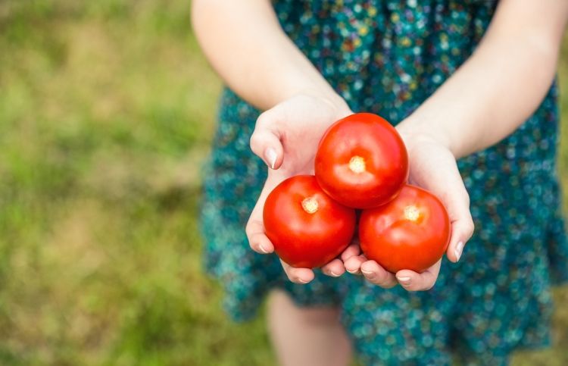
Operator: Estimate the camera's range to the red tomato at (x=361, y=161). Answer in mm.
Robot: The depth of the red tomato at (x=361, y=161) is 870 mm.
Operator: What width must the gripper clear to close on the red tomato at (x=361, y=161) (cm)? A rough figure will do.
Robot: The width across the red tomato at (x=361, y=161) works out to 7 cm.
